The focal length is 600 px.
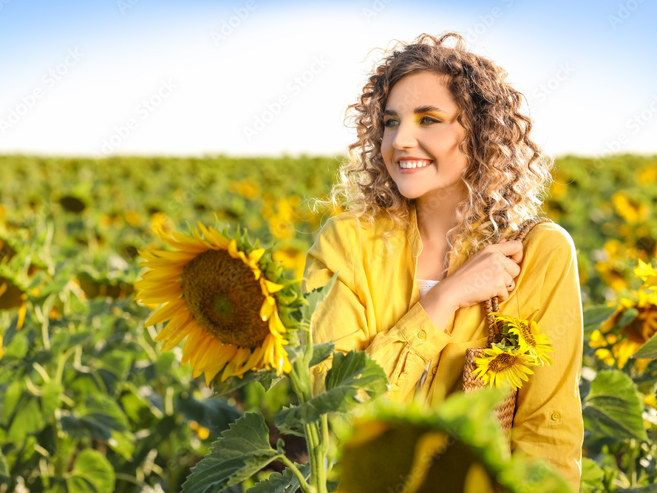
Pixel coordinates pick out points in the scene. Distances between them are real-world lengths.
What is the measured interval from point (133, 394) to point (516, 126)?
91.7 inches

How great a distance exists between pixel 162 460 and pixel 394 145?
219 centimetres

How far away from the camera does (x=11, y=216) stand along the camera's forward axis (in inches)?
247

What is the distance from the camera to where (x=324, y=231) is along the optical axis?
1.79 m

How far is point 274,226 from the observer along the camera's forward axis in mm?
6262

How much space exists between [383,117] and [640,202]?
641 cm

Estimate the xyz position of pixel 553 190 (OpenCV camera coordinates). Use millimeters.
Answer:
(3068, -767, 8248)

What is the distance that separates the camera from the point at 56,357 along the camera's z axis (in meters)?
2.63

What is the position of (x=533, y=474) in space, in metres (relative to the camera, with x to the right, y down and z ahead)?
(0.20, 0.22, 0.58)

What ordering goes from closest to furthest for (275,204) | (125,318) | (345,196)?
(345,196), (125,318), (275,204)

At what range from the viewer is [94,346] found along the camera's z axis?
3403mm

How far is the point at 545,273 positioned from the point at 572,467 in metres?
0.48

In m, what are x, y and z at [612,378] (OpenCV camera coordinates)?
(0.94, 0.44, 2.00)

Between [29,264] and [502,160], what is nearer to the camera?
[502,160]

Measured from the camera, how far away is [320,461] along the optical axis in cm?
101

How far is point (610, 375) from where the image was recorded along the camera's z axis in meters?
2.01

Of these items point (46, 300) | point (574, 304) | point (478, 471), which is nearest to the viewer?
point (478, 471)

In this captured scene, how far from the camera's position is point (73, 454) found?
335 centimetres

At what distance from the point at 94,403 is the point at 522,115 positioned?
85.4 inches

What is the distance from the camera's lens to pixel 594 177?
1487 cm

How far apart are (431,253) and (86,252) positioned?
405 centimetres

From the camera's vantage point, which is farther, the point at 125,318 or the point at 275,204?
the point at 275,204

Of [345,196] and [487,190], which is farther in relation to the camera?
[345,196]
